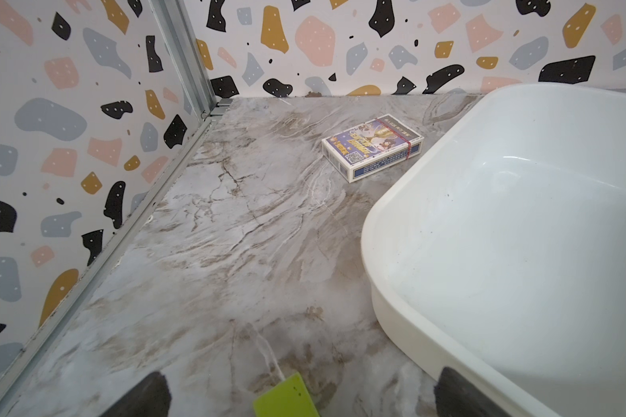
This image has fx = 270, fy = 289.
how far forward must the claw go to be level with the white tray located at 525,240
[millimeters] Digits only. 108
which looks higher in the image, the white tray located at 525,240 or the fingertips the white tray located at 525,240
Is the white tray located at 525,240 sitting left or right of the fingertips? right
